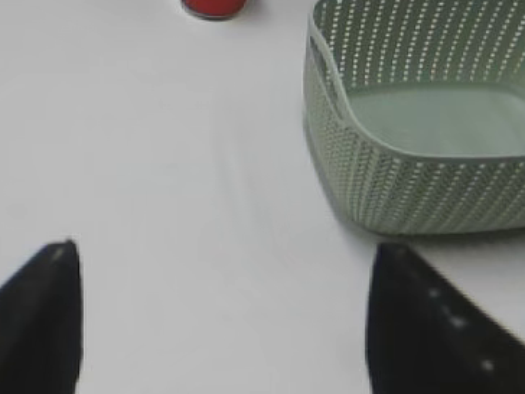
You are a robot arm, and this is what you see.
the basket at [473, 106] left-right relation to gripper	Right.
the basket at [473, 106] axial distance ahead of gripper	381 mm.
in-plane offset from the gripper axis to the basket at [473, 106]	187 mm right and 113 mm down.
